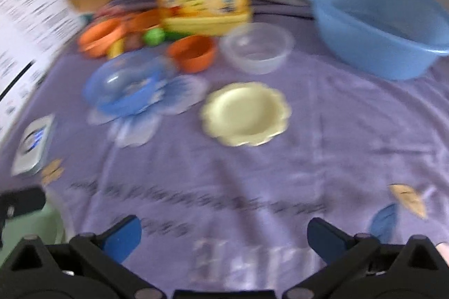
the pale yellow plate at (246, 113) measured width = 106 millimeters
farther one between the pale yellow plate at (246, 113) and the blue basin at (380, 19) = The blue basin
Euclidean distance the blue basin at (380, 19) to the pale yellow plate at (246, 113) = 370 millimeters
